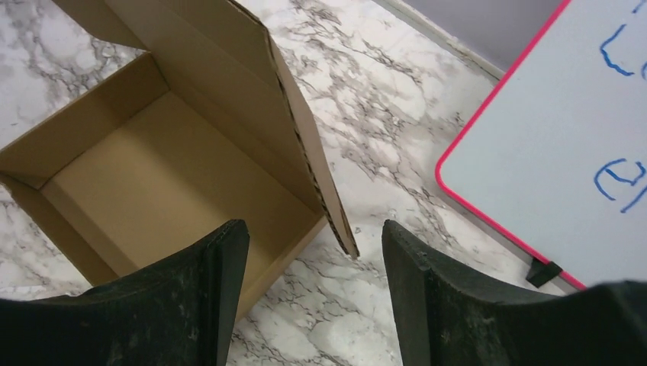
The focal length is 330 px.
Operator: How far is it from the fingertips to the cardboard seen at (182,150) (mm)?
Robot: 280
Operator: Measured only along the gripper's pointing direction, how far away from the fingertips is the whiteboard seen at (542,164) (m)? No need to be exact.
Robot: 0.13
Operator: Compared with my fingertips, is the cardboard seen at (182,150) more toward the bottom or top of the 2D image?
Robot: top
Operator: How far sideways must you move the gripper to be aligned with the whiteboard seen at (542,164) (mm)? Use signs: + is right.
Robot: 211
